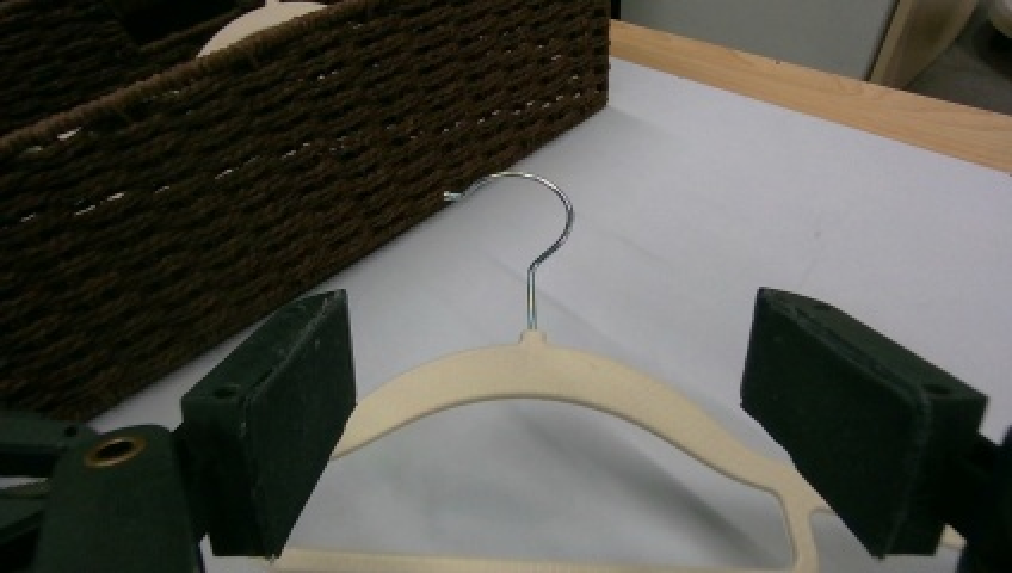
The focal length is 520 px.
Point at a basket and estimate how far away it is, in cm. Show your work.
Location: (201, 189)
Opposite edges: (216, 53), (340, 265)
Span in the image = √((340 - 216)² + (265 - 53)²) = 246 px
Real span ≈ 11.3 cm
Distance = focal length × real span / span in the image = 520 × 11.3 / 246 = 23.9 cm
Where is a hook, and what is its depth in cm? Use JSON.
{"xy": [452, 196], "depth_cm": 29.5}
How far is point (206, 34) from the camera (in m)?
0.407
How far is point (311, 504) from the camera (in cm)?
20.1
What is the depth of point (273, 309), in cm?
26.8
